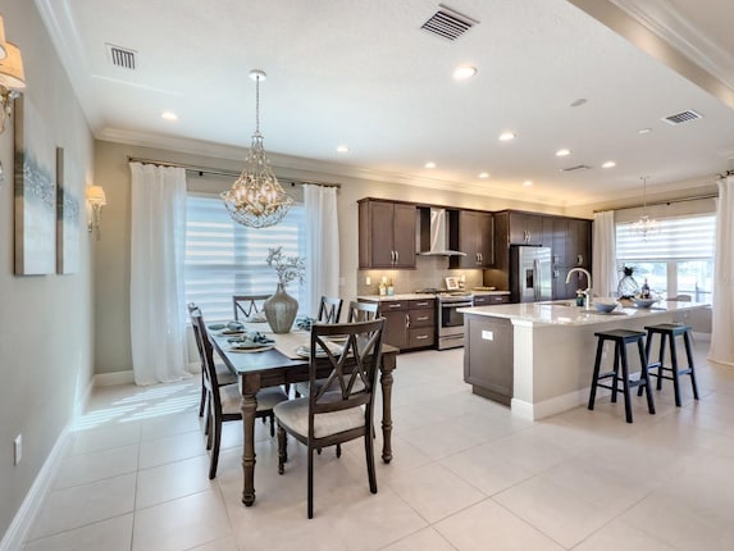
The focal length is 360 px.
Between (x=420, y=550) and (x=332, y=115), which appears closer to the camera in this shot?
(x=420, y=550)

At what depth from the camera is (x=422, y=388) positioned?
13.0 feet

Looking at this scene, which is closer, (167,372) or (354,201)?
(167,372)

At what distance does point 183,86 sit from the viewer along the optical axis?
3.10 m

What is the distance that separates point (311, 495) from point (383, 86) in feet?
10.1

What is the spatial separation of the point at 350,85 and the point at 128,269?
320cm

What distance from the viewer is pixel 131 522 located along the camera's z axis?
182cm

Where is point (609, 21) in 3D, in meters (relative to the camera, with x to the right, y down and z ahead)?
(1.54, -1.62, 2.35)

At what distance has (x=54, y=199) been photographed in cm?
230

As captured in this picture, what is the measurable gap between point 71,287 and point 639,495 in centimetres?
420

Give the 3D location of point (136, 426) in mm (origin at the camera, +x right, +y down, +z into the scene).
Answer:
(-1944, 1267, 2951)

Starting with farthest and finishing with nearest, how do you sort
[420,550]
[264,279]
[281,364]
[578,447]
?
[264,279] → [578,447] → [281,364] → [420,550]

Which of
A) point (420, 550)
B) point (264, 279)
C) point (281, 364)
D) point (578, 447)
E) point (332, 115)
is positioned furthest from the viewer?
point (264, 279)

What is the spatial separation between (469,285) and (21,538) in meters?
6.62

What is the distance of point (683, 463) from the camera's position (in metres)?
2.42

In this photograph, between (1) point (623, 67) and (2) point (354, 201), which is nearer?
(1) point (623, 67)

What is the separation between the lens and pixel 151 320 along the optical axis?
13.4ft

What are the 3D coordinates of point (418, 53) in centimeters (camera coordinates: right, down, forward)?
(37, -162, 265)

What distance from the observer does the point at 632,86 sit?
3.11 m

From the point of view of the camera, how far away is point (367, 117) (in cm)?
377

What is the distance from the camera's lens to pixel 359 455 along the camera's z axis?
251 cm

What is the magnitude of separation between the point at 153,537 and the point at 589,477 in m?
2.51

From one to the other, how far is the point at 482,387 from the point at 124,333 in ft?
13.2
